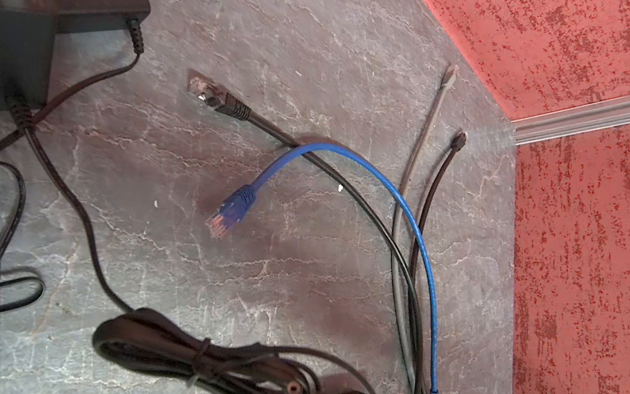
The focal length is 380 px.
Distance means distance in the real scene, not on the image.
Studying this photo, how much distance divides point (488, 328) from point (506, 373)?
89 millimetres

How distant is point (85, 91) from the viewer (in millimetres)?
197

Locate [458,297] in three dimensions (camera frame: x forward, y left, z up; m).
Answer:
(0.498, -0.178, -0.118)

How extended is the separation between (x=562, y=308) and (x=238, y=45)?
2.150 ft

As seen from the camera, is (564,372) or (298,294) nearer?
(298,294)

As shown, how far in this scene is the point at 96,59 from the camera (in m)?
0.203

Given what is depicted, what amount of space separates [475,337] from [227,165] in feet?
1.399

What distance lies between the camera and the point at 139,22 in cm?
20.9

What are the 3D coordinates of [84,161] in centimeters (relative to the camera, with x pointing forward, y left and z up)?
(19.3, 12.0, 1.7)

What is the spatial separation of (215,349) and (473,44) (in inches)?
24.16

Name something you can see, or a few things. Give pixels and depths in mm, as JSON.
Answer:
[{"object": "plug", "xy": [291, 388], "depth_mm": 95}]

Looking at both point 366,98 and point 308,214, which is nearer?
point 308,214

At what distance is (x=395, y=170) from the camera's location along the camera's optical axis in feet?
1.370

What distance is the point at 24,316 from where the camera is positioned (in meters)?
0.168

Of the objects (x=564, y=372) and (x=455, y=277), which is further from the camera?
(x=564, y=372)

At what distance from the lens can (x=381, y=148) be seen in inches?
15.85

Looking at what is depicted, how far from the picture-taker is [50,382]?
0.173 meters

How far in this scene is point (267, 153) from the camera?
0.287 meters
